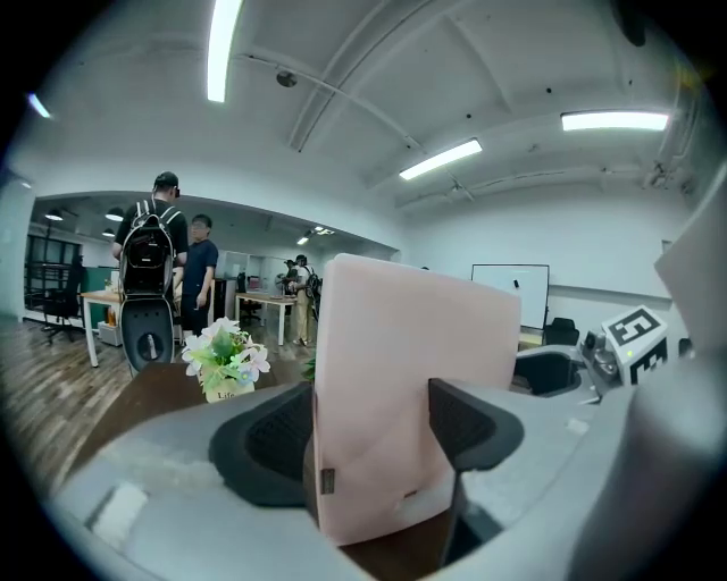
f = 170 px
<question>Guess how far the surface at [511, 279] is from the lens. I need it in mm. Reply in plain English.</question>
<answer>The range from the camera to the surface at [511, 279] is 2076 millimeters.</answer>
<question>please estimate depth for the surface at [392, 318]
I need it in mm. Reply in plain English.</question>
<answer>The camera is separated from the surface at [392, 318] by 92 millimeters.</answer>
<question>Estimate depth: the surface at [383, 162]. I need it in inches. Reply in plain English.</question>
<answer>The surface at [383, 162] sits 103.2 inches from the camera.</answer>
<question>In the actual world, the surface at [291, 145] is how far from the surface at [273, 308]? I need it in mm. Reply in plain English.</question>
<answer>Taking depth into account, the surface at [291, 145] and the surface at [273, 308] are 3443 millimeters apart.</answer>
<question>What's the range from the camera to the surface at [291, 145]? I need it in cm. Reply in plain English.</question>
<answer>From the viewpoint of this photo, the surface at [291, 145] is 218.8 centimeters away.</answer>
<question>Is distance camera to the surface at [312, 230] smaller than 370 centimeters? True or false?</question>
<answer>False.</answer>
